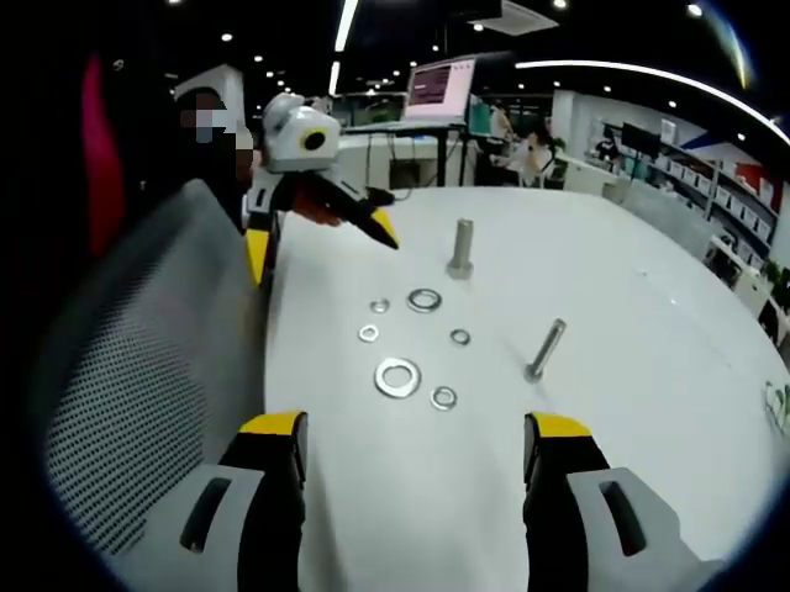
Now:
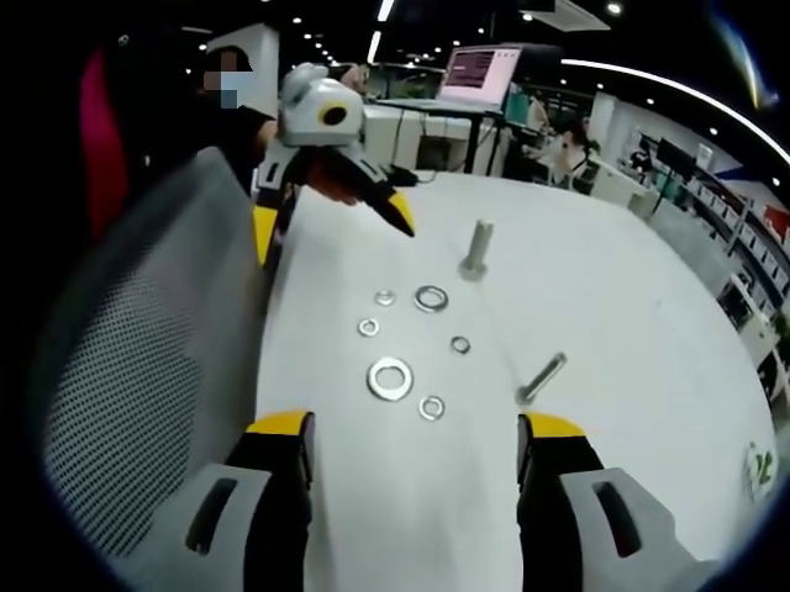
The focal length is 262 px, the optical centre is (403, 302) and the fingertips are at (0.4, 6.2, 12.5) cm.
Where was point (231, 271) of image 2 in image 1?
[227, 299]
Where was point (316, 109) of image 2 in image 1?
[297, 135]
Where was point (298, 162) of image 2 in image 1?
[283, 188]
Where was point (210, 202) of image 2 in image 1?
[201, 232]
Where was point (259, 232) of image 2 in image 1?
[253, 253]
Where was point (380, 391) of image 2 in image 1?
[388, 390]
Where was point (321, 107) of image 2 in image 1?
[301, 134]
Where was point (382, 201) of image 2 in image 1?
[364, 218]
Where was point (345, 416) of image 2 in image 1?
[352, 417]
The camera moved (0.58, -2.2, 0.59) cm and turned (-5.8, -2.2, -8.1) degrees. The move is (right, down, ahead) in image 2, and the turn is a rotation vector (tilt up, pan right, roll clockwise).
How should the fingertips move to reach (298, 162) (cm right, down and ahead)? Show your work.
Same point in image 1: (283, 188)
Lens distortion: noticeable, but triangulation still works here
Without the rotation = (283, 188) rotated by (5.8, 2.2, 8.1) degrees = (309, 141)
Shift in y = 141 − 162 = -21 px
Pixels from centre = 141 − 302 = -161 px
Depth = (focal length × move down − pixels from centre × move ahead) ÷ shift = (262 × (-2.2) − (-161) × 0.59) ÷ (-21) = (-576.4 − (-94.99)) ÷ (-21) = -481.41 ÷ (-21) = 22.9 cm
Right of the camera ≈ -11.0 cm
Down from the camera ≈ -14.6 cm
From the fingertips = (right, down, depth) − fingertips = (-11.0, -14.6, 22.9) − (0.4, 6.2, 12.5) = (-11.4, -20.8, 10.4) cm
Is that point where the fingertips would close? no
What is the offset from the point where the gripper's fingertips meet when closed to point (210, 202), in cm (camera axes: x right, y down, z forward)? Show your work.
Same point in image 1: (201, 232)
Lens distortion: noticeable, but triangulation still works here
Without the rotation = (201, 232) rotated by (5.8, 2.2, 8.1) degrees = (223, 177)
Shift in y = 177 − 202 = -25 px
Pixels from centre = 177 − 302 = -125 px
Depth = (focal length × move down − pixels from centre × move ahead) ÷ shift = (262 × (-2.2) − (-125) × 0.59) ÷ (-25) = (-576.4 − (-73.75)) ÷ (-25) = -502.65 ÷ (-25) = 20.1 cm
Right of the camera ≈ -19.9 cm
Down from the camera ≈ -10.2 cm
From the fingertips = (right, down, depth) − fingertips = (-19.9, -10.2, 20.1) − (0.4, 6.2, 12.5) = (-20.3, -16.4, 7.6) cm
Is that point where the fingertips would close? no
